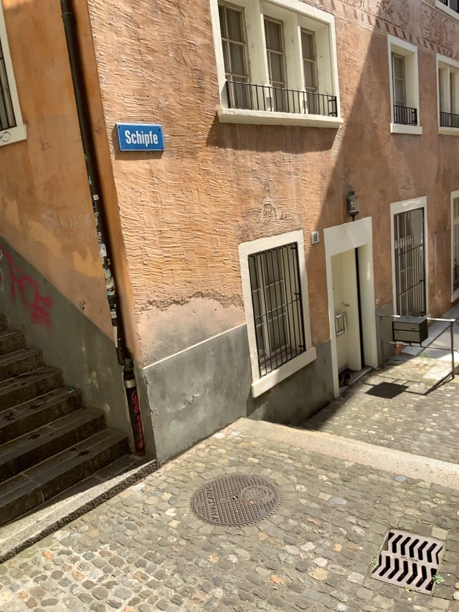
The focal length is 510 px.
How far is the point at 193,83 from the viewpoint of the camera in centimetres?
478

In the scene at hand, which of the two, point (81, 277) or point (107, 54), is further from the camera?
point (81, 277)

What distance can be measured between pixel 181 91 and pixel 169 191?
935 mm

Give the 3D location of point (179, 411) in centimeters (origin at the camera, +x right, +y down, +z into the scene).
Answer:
(-49, 102, 489)

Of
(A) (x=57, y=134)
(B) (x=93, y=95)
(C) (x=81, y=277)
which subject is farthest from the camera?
(C) (x=81, y=277)

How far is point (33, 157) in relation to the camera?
4488mm

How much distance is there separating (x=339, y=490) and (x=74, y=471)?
222 centimetres

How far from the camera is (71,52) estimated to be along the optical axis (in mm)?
4125

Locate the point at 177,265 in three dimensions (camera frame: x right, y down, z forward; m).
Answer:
(-0.50, -0.36, 4.76)

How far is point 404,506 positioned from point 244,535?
1.20 metres

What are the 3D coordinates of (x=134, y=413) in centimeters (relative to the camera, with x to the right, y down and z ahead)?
(-87, 99, 461)

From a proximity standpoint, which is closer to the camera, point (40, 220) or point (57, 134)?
point (57, 134)

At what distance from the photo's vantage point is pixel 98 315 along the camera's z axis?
4.62 metres

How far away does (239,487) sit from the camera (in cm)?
418

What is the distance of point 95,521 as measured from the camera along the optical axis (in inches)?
153

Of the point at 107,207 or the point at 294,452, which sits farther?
the point at 294,452

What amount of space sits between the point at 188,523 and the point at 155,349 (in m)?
1.52

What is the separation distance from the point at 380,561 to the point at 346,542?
29 centimetres

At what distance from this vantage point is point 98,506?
4082mm

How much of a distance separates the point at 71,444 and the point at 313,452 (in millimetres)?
2187

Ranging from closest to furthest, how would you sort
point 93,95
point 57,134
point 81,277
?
point 93,95 < point 57,134 < point 81,277

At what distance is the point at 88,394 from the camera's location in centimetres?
499

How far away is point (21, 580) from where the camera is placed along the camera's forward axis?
3.31 metres
